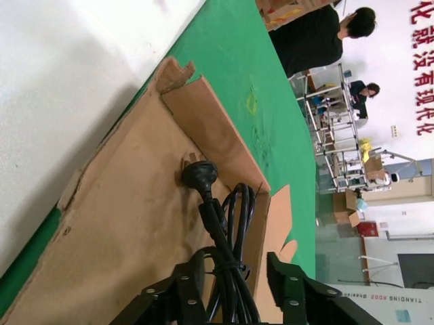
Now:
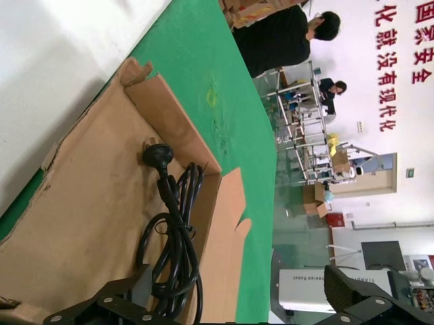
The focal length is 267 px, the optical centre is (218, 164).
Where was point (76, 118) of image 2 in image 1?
[105, 133]
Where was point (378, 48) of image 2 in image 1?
[414, 47]
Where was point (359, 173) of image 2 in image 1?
[394, 180]
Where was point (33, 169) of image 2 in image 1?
[52, 201]
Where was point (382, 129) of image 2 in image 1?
[420, 133]
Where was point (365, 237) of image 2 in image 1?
[402, 248]
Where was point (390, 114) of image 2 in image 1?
[428, 116]
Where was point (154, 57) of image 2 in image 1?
[192, 59]
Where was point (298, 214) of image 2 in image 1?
[328, 223]
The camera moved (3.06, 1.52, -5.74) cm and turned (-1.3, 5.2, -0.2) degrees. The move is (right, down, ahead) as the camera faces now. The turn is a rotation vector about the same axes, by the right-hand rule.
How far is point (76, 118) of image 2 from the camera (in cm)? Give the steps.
In image 1: (105, 133)
Lens distortion: small
Without the rotation = (105, 133) rotated by (1.3, -5.2, 0.2) degrees = (75, 125)
Disparity in y = 125 - 118 = 7 px, too small to triangulate
Depth ≈ 26.2 cm
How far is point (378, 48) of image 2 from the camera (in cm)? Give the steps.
In image 1: (414, 47)
Lens distortion: small
Without the rotation = (414, 47) rotated by (1.3, -5.2, 0.2) degrees = (381, 48)
Disparity in x = 381 - 378 = 3 px, too small to triangulate
Depth ≈ 476.1 cm
